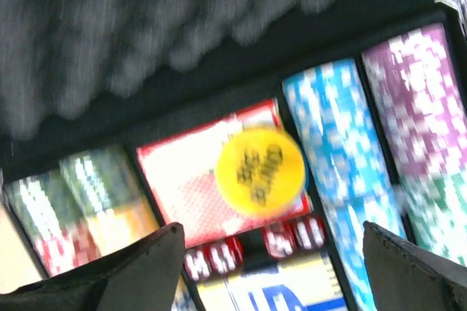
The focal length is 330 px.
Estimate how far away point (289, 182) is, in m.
0.178
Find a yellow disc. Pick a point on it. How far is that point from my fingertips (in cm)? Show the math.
Where the fingertips would meet: pixel (272, 233), depth ≈ 14.8 cm
Yellow disc: pixel (260, 171), depth ≈ 18.0 cm
Forward = object depth - fingertip depth = 18.0 - 14.8 = 3.2 cm
Right of the fingertips ≈ -0.7 cm
Down from the fingertips ≈ -2.8 cm
Straight-line distance = √(forward² + right² + down²) = √(3.2² + (-0.7)² + (-2.8)²) = 4.3 cm
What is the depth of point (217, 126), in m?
0.188
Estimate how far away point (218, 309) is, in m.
0.218
